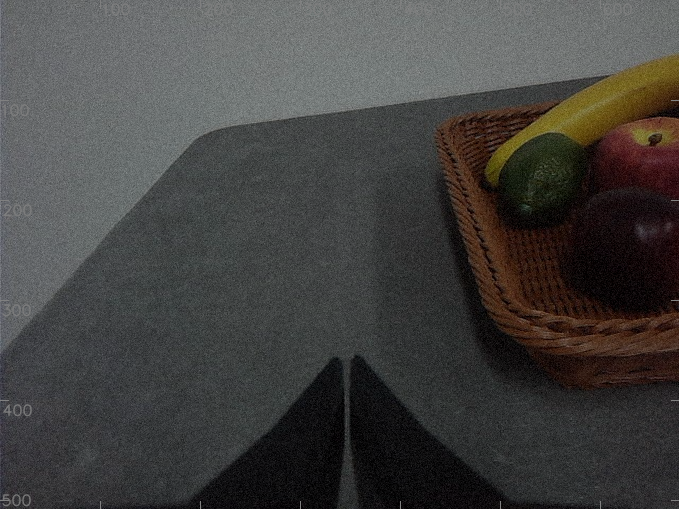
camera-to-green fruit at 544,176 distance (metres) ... 0.328
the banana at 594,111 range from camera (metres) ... 0.372
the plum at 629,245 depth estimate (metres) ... 0.247
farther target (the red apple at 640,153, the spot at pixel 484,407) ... red apple at 640,153
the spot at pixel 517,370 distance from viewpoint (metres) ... 0.263
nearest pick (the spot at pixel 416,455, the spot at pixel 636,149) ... spot at pixel 416,455
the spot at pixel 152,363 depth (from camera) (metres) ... 0.312
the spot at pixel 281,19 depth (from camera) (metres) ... 0.649
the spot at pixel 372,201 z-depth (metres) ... 0.456
